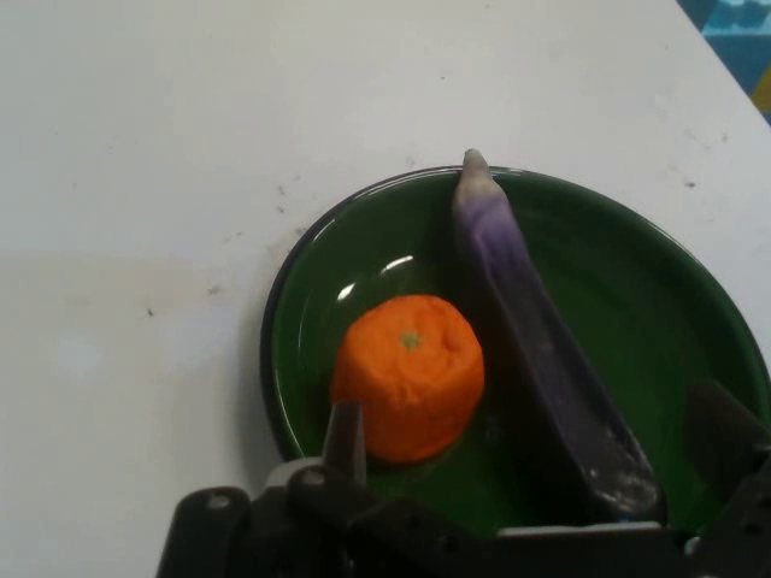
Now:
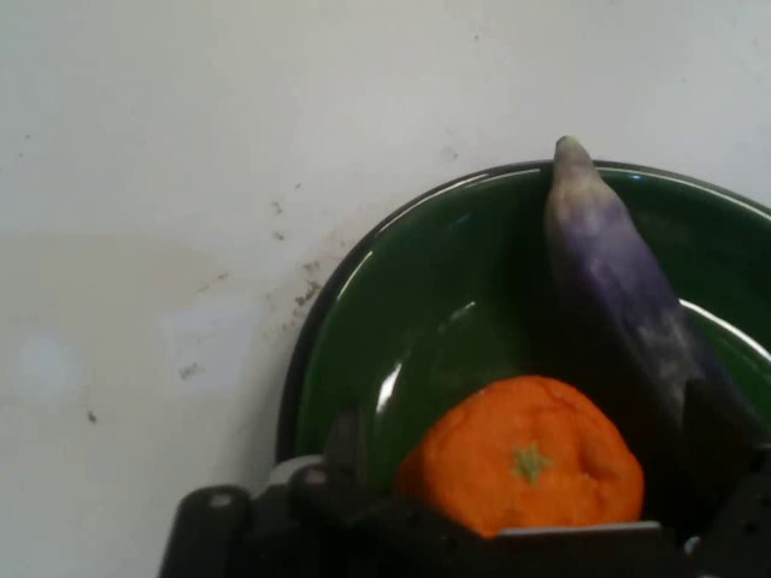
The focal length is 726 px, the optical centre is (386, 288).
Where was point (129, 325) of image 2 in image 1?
[176, 262]
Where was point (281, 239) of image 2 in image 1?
[281, 211]
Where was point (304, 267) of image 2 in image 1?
[295, 231]
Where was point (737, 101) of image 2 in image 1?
[631, 128]
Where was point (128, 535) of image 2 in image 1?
[172, 383]
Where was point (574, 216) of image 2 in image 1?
[468, 202]
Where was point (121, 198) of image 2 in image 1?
[173, 180]
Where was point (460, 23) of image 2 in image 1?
[425, 63]
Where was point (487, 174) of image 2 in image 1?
[417, 173]
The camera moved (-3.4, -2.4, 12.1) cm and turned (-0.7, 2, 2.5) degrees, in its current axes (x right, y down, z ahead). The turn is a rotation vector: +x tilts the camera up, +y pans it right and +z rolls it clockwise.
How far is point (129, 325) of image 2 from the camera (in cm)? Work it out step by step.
Same point in image 1: (176, 262)
Lens distortion: small
Corrected for the turn = (176, 262) rotated by (0.7, -2, -2.5) degrees = (147, 263)
Parallax in y = 263 − 325 = -62 px
Pixels from centre = 263 − 288 = -25 px
Depth = (focal length × move down − pixels from centre × move ahead) / parallax = (726 × (-2.4) − (-25) × 12.1) / (-62) = (-1742.4 − (-302.5)) / (-62) = -1439.9 / (-62) = 23.2 cm
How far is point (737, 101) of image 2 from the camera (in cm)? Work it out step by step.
Same point in image 1: (631, 128)
Lens distortion: small
Corrected for the turn = (631, 128) rotated by (0.7, -2, -2.5) degrees = (596, 111)
Parallax in x = 596 − 737 = -141 px
Pixels from centre = 596 − 386 = 210 px
Depth = (focal length × move right − pixels from centre × move ahead) / parallax = (726 × (-3.4) − 210 × 12.1) / (-141) = (-2468.4 − 2541) / (-141) = -5009.4 / (-141) = 35.5 cm
